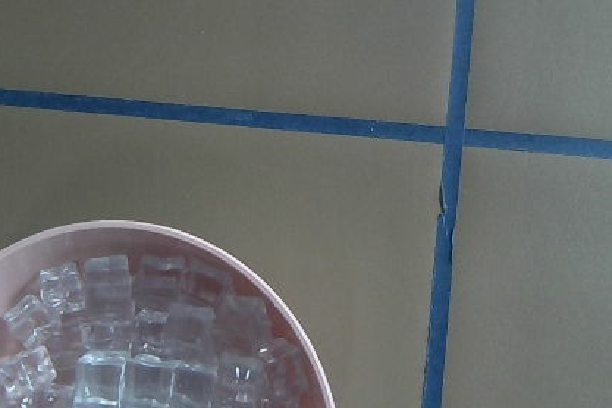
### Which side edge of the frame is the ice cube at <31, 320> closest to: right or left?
left

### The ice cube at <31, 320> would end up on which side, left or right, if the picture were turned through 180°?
right

